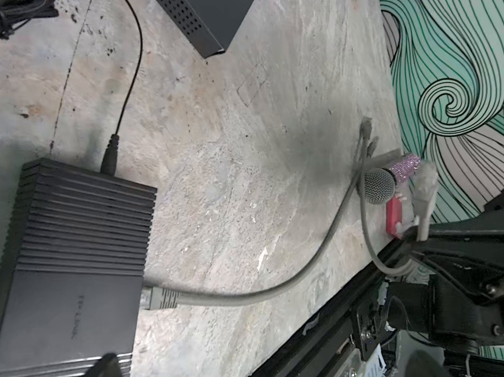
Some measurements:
side offset from the jaws to the glittery microphone near (x=387, y=179): right by 182 millimeters
gripper approach distance the glittery microphone near (x=387, y=179): 359 millimeters
